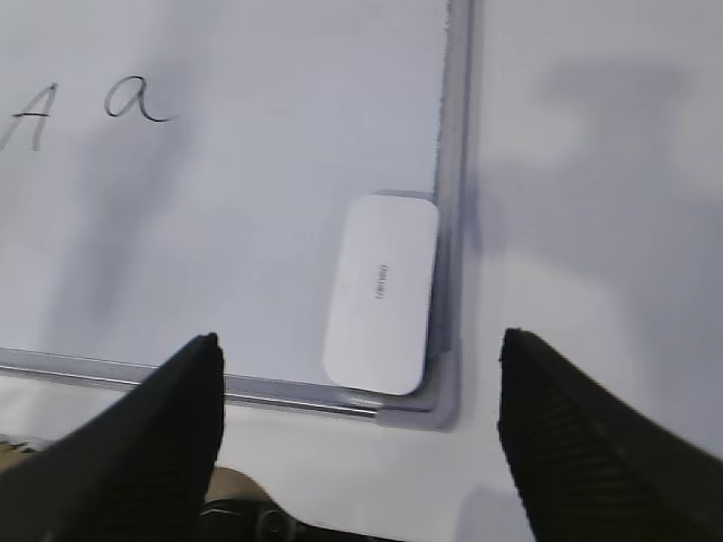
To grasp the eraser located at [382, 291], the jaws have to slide right.
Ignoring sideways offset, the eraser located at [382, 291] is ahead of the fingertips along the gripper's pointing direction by 19.5 cm.
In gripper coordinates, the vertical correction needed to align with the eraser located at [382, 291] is 8.9 cm down.
